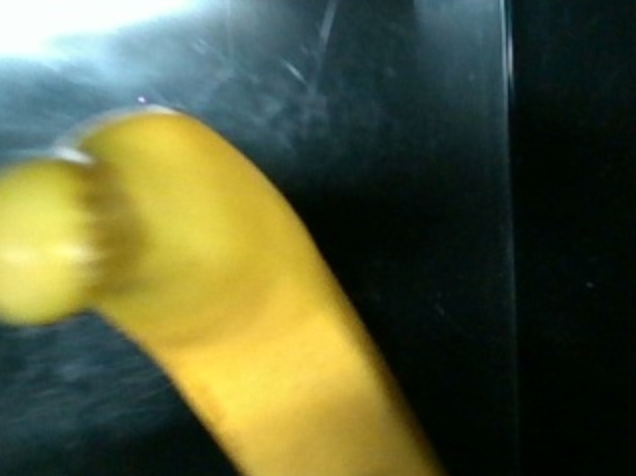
estimated depth of the spot at 137,25: 17.0 cm.
the spot at 253,391 depth estimate: 14.8 cm.
the spot at 535,421 camera depth: 19.9 cm.
